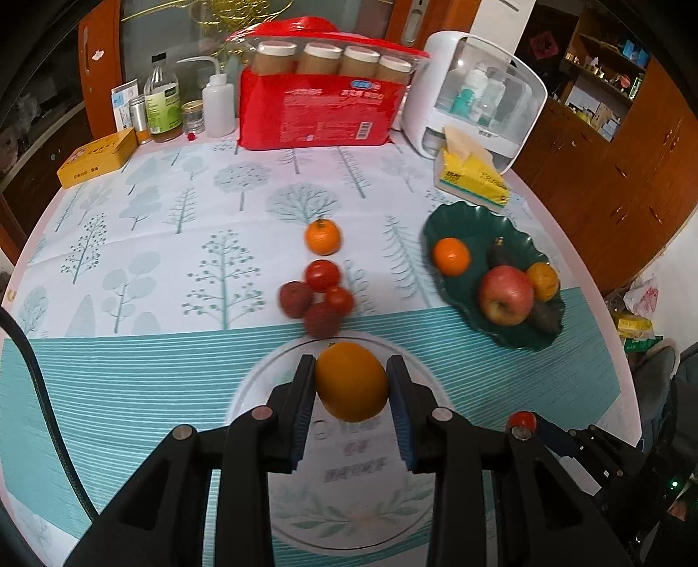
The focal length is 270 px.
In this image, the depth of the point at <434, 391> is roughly 23.1 centimeters.
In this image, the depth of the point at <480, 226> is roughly 36.7 centimeters.
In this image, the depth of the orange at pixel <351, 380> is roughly 10.4 centimeters.
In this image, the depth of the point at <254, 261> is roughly 27.0 centimeters.
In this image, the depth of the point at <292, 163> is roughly 38.1 centimeters.
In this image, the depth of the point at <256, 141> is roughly 37.1 centimeters.
